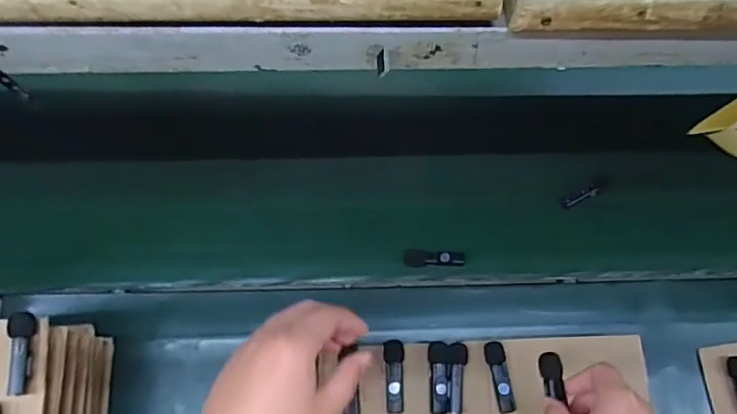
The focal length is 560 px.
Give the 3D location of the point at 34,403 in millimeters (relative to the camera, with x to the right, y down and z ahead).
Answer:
(-265, 158, 466)

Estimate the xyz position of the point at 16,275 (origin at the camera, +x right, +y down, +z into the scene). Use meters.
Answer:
(-0.484, 0.095, 0.811)

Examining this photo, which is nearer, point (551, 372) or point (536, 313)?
point (551, 372)

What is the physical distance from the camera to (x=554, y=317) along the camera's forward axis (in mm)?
592

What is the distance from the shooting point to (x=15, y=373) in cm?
45.5

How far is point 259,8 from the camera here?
0.193 metres

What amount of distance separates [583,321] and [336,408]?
1.127ft

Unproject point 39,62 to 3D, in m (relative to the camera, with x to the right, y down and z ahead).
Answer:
(-0.127, -0.056, 0.228)

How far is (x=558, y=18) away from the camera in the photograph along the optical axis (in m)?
0.192

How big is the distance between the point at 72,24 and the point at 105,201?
0.657 meters

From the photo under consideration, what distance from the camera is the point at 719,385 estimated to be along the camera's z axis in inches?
21.76

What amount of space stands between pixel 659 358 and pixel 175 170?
25.37 inches

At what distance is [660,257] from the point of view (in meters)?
0.624

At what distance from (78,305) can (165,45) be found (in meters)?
0.492

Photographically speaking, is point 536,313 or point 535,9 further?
point 536,313

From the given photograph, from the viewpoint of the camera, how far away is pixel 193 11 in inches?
7.65

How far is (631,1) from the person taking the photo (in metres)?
0.188

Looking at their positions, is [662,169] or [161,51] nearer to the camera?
[161,51]

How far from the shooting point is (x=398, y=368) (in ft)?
1.732

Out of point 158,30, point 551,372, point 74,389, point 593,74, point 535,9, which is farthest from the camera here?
point 593,74

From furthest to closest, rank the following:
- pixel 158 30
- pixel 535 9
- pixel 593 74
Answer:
pixel 593 74 > pixel 158 30 > pixel 535 9

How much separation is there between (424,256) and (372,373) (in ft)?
0.463

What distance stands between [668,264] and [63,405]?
626mm
